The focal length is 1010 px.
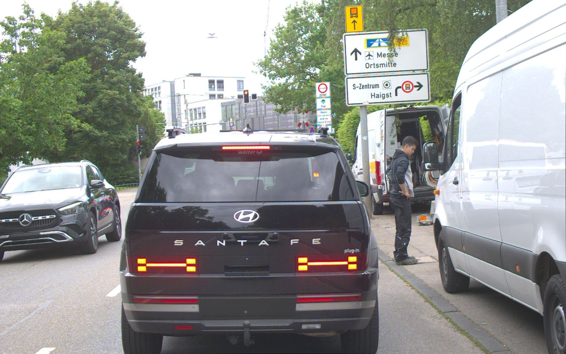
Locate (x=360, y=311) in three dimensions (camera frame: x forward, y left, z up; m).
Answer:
(6.64, -0.52, -0.90)

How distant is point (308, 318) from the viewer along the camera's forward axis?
663cm

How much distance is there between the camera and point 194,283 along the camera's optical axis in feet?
22.1

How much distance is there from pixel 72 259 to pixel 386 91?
402 inches

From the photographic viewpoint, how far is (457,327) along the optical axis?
9.10 m

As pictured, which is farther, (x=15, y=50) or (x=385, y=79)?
(x=15, y=50)

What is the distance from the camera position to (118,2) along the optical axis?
6338 centimetres

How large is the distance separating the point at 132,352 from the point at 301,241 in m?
1.67

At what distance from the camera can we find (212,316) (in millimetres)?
6455

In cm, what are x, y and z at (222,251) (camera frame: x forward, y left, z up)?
(651, 38, -50)

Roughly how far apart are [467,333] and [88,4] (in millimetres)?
55319

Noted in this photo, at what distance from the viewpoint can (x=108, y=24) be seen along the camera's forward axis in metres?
60.0

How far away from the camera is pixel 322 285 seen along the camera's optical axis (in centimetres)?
665

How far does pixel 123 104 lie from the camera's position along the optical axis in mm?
59683

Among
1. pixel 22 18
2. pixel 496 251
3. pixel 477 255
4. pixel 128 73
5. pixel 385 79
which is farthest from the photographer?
pixel 128 73

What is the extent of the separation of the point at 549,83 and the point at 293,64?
189ft

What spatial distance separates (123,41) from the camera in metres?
61.3

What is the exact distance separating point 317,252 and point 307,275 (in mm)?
228

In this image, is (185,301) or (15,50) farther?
(15,50)

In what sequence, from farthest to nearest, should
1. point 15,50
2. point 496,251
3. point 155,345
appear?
1. point 15,50
2. point 496,251
3. point 155,345

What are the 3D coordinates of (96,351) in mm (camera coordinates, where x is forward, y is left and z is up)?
(8053, 1475, -1410)

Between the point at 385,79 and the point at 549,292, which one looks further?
the point at 385,79

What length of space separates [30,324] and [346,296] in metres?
3.88
